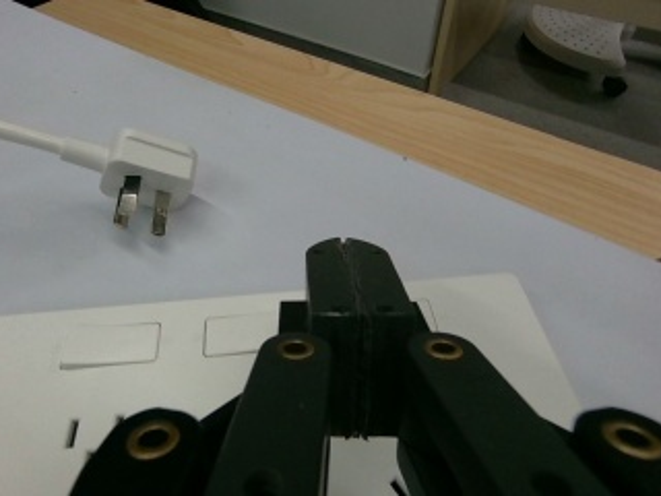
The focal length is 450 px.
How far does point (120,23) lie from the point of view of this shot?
38.8cm
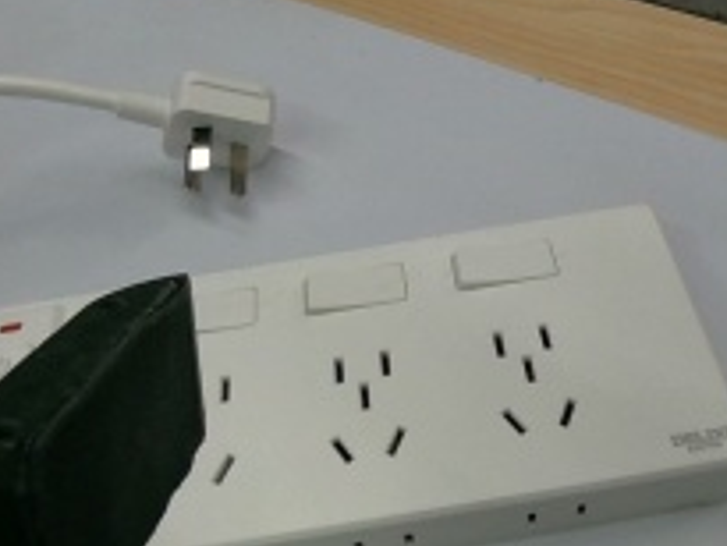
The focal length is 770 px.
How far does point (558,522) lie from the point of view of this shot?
19.4cm
